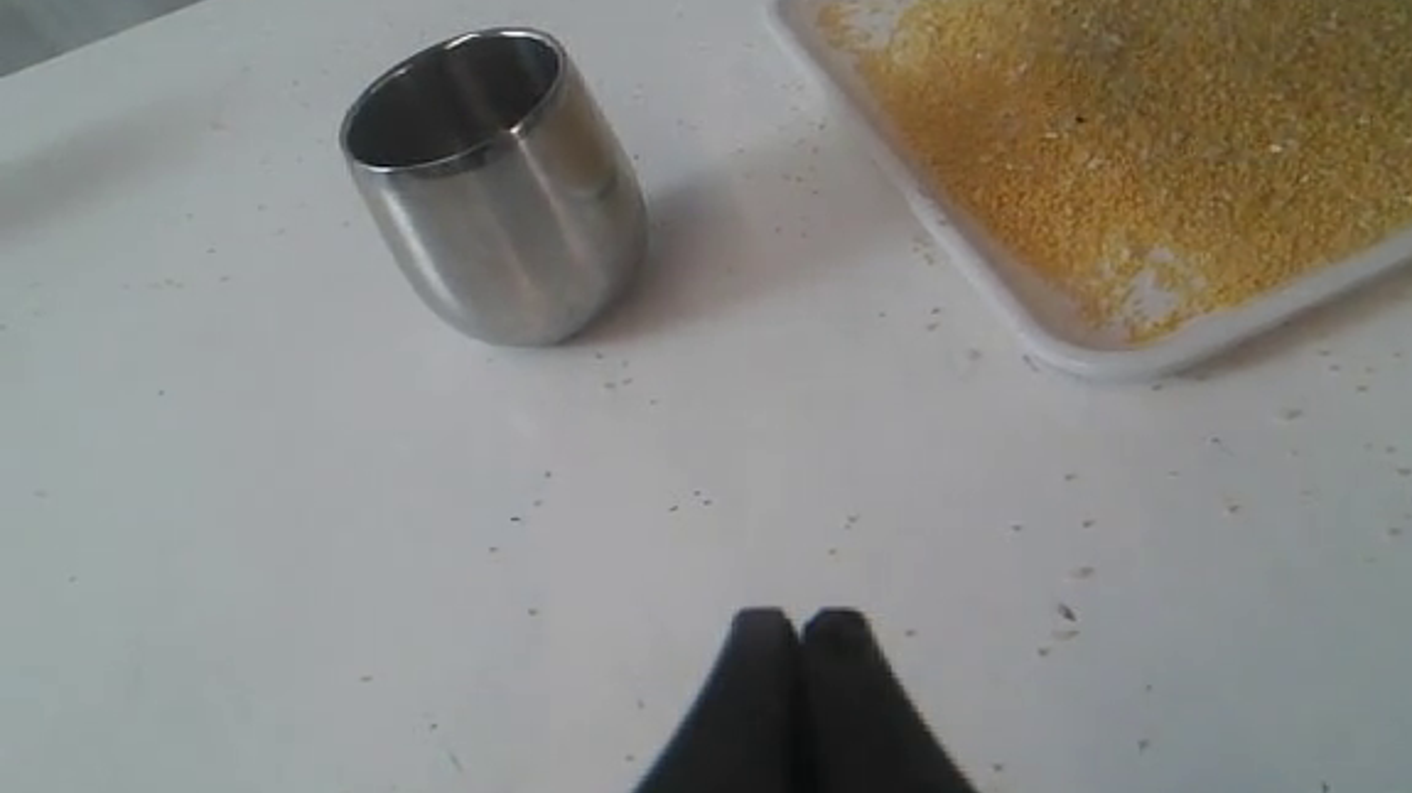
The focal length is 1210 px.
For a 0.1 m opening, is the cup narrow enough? Yes.
